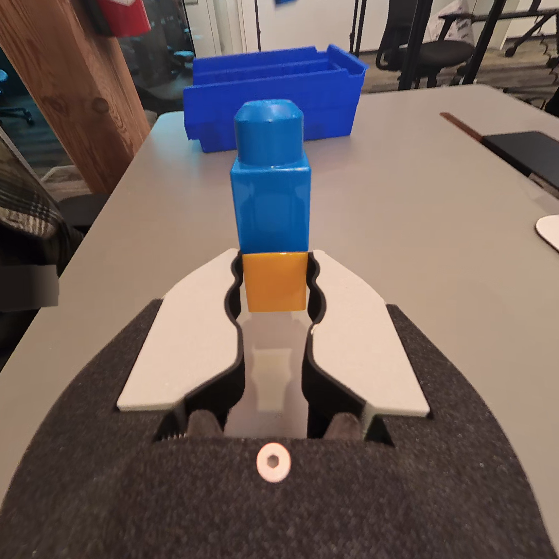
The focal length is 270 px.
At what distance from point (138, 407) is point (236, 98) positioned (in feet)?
1.526

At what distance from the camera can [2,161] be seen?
0.975ft

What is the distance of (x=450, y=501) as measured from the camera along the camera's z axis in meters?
0.046

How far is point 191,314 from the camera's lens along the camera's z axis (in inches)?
3.42

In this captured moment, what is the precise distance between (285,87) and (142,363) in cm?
46.4

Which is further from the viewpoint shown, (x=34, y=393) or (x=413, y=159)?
(x=413, y=159)

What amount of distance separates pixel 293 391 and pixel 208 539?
0.548 feet

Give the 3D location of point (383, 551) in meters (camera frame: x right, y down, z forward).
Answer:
(0.015, 0.039, 0.041)

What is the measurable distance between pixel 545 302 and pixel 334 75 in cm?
39.6

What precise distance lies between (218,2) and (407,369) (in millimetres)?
5127

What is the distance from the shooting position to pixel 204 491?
0.046 metres

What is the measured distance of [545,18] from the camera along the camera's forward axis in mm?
3176

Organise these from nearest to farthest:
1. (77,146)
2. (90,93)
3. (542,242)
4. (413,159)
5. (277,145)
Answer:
(277,145)
(542,242)
(413,159)
(90,93)
(77,146)

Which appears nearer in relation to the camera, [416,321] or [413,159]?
[416,321]

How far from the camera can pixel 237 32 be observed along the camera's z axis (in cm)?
375.7

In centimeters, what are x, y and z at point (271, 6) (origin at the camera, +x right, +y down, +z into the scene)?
(-12.3, -374.5, 366.3)

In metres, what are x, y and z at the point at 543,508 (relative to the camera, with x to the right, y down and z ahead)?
(0.143, 0.125, 0.155)

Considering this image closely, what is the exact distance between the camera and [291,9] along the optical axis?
12.221ft

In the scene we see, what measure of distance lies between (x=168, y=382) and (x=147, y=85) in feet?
8.522

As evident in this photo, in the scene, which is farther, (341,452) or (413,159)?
(413,159)

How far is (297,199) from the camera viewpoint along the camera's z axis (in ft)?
0.364

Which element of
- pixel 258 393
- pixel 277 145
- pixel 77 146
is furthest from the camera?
pixel 77 146

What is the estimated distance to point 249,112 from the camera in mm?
96
